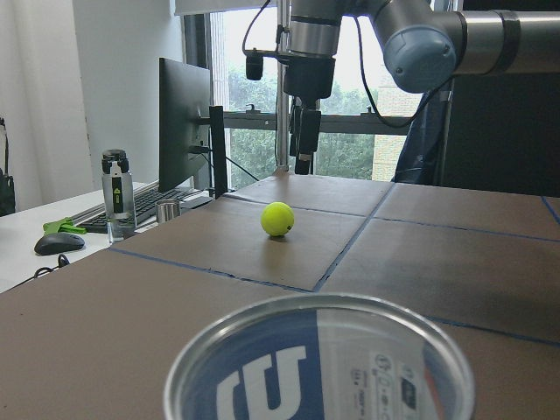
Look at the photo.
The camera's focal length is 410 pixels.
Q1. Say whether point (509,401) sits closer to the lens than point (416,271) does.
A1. yep

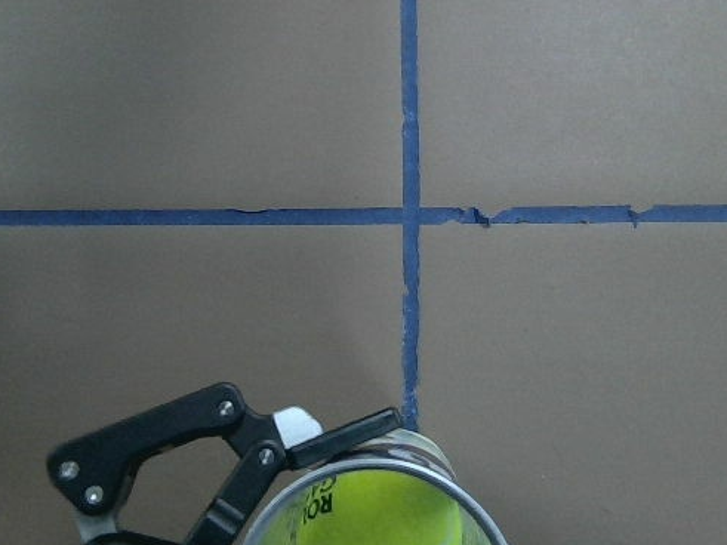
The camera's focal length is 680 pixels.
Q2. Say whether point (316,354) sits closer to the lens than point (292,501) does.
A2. nope

